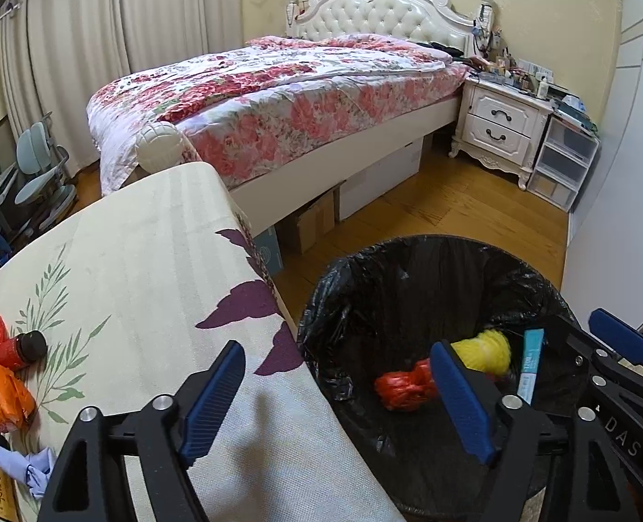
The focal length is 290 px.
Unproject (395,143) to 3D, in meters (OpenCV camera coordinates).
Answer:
(0.304, -0.493, 1.097)

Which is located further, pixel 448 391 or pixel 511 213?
pixel 511 213

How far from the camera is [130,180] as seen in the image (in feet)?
1.498

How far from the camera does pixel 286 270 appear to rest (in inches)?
39.77

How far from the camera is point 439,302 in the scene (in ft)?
0.957

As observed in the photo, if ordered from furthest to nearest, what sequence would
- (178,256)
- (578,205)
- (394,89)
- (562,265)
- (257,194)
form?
(578,205)
(562,265)
(394,89)
(257,194)
(178,256)

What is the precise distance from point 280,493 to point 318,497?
0.016 metres

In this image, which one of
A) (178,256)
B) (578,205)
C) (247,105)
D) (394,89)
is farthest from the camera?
(578,205)

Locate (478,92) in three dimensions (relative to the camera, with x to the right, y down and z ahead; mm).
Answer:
(859, -961, 1225)

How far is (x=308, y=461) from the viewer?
0.332ft

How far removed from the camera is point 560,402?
0.563 feet

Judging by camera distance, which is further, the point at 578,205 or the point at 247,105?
the point at 578,205

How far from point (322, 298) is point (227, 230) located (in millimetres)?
90

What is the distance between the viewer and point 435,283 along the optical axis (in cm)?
29.0

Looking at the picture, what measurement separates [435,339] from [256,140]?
561mm

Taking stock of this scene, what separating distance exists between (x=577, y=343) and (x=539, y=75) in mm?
1973

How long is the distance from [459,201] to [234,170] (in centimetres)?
111.5

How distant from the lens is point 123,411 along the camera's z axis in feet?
0.352

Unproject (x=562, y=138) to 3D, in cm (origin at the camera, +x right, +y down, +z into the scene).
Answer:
(131.8, -70.3, 105.5)

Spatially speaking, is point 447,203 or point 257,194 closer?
point 257,194

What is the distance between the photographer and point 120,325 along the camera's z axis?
0.144m

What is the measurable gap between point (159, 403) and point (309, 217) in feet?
3.033

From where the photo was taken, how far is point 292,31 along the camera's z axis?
2132 millimetres
